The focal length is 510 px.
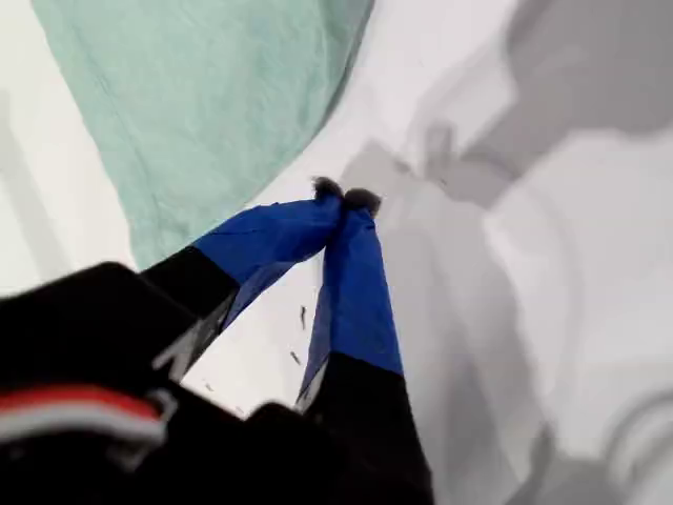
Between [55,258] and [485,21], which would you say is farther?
[55,258]

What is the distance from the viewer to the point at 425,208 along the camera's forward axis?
0.226 m

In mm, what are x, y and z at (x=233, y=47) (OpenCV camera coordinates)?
(-53, -109, 276)

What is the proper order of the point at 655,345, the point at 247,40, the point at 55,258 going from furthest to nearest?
the point at 55,258, the point at 247,40, the point at 655,345

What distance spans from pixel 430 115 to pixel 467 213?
0.045 metres

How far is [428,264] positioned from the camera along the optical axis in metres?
0.227

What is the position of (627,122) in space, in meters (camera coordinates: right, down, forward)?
(0.103, -0.046, 0.182)

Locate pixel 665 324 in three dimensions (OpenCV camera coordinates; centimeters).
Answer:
(11.5, 2.5, 18.0)

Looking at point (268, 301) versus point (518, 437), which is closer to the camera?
point (518, 437)

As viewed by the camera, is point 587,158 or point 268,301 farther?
point 268,301

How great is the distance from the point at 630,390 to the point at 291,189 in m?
0.171

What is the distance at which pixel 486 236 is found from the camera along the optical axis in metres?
0.212

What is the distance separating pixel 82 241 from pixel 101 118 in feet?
0.293

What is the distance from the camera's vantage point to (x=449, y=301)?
0.223 meters

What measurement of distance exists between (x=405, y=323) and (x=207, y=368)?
13.9 cm

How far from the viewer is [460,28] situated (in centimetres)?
21.2

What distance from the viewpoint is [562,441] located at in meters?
0.201

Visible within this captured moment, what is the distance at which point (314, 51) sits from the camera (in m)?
0.241

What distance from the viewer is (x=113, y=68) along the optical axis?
0.338 meters

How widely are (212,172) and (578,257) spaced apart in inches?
7.73

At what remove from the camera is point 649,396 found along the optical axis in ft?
0.603

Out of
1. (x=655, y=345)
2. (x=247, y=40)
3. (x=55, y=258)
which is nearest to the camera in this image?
(x=655, y=345)

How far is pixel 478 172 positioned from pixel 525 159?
0.018 meters
